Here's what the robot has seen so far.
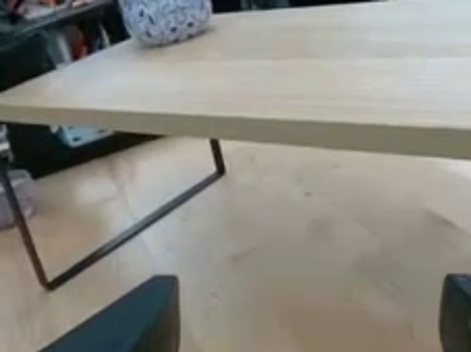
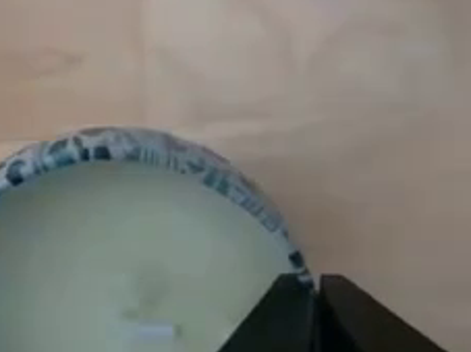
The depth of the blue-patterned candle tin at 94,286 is 9.5 centimetres.
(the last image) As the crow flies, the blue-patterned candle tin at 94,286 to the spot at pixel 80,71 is 8.7 centimetres.
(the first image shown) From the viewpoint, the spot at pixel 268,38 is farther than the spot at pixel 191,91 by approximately 6.9 centimetres.
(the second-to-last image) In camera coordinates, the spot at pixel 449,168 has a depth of 53.1 centimetres.
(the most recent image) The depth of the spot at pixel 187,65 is 16.0 centimetres.
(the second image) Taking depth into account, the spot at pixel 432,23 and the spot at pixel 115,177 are 8.4 centimetres apart.
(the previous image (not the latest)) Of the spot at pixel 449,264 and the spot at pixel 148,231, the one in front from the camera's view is the spot at pixel 449,264.
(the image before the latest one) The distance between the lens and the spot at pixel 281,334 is 38.6 centimetres.
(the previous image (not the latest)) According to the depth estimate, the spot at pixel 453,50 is 30.4 centimetres from the camera.
